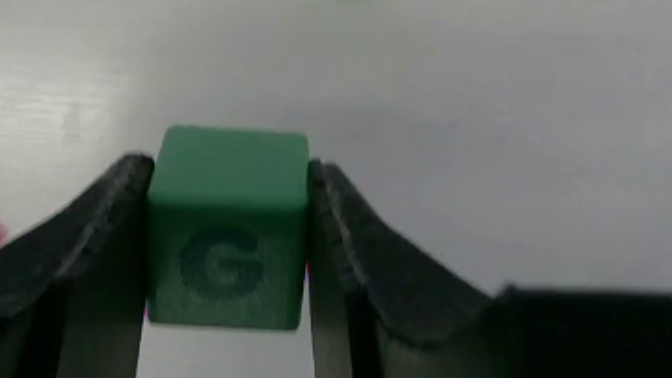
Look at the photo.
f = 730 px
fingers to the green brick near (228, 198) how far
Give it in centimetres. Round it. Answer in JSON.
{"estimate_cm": 2}
